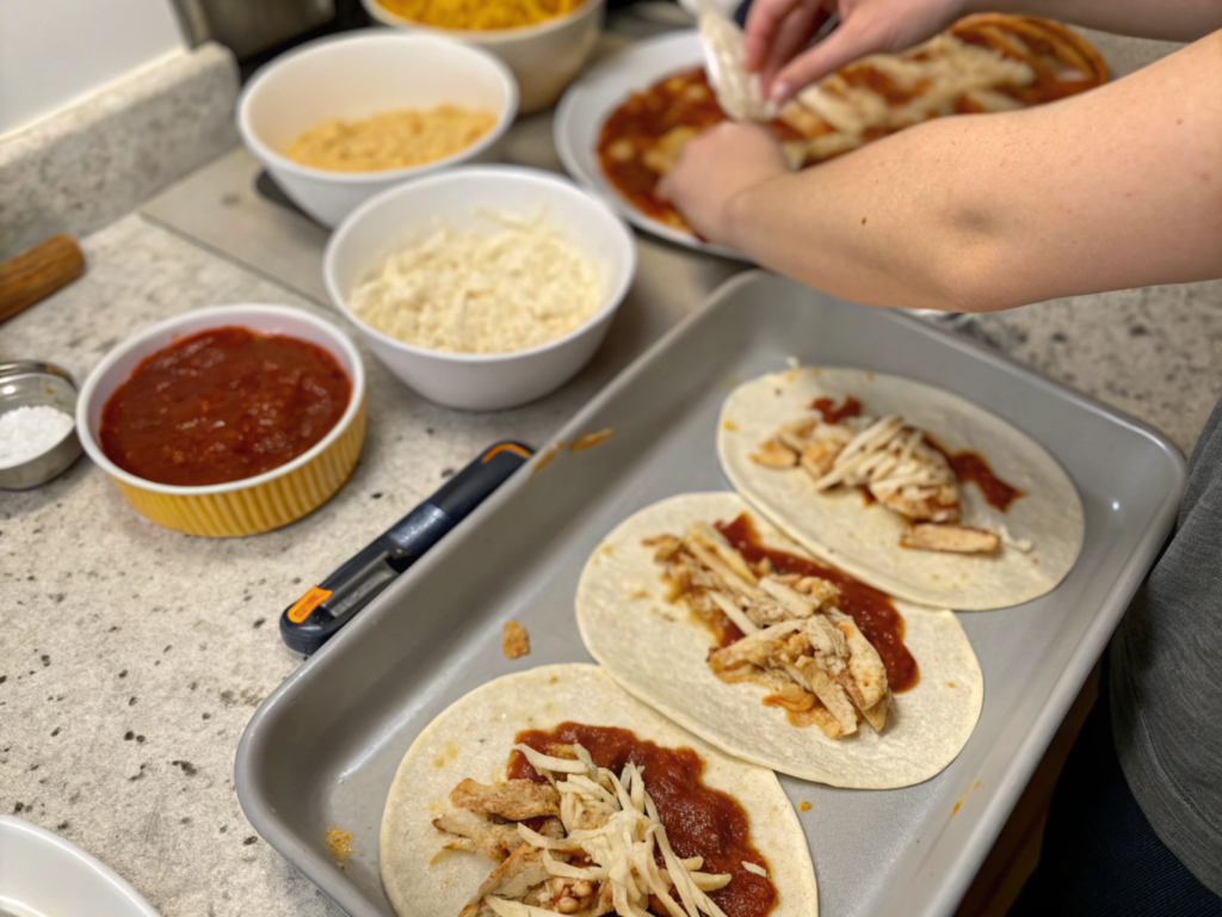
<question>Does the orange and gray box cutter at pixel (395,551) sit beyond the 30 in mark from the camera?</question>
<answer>No.</answer>
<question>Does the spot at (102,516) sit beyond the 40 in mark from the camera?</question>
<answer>No.</answer>
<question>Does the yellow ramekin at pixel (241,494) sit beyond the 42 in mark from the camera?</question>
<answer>No.</answer>
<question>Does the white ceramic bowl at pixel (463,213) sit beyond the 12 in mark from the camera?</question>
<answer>Yes.</answer>
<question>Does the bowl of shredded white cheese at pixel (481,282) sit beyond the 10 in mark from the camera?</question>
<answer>Yes.</answer>
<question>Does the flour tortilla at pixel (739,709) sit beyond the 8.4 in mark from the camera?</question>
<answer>Yes.</answer>
